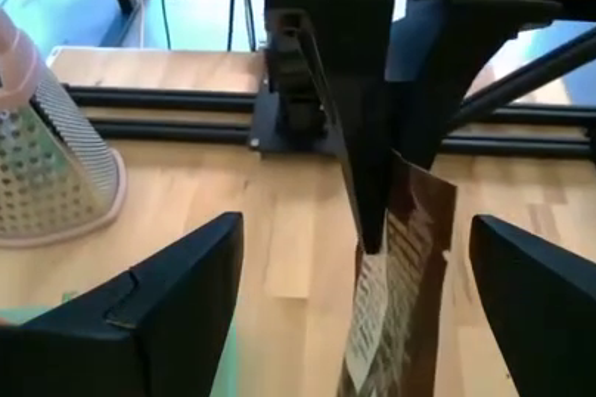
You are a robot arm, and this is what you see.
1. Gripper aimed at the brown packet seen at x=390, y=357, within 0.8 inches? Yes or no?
No.
